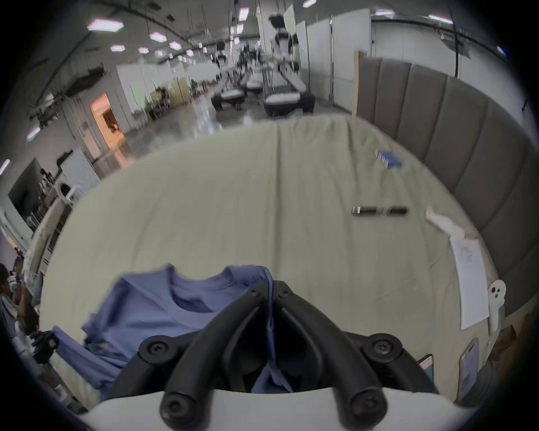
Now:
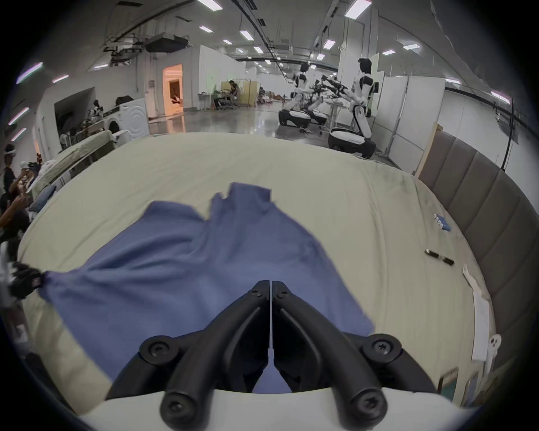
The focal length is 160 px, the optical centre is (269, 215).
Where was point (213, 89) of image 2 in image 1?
[145, 103]
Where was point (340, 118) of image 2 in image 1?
[276, 81]
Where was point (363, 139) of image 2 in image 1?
[298, 95]
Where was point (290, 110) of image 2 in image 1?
[222, 93]
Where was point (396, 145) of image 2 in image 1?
[337, 88]
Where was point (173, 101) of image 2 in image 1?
[113, 130]
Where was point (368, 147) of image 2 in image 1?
[307, 100]
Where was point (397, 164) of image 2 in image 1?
[343, 107]
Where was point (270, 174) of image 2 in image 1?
[168, 190]
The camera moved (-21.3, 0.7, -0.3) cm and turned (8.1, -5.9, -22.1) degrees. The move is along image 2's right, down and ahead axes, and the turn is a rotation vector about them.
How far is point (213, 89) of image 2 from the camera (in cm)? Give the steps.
Match in image 1: (145, 103)
Lens distortion: too large to triangulate
Estimated depth: about 550.8 cm
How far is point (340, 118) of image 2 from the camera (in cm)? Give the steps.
Match in image 1: (276, 81)
Lens distortion: too large to triangulate
Estimated depth: about 406.4 cm
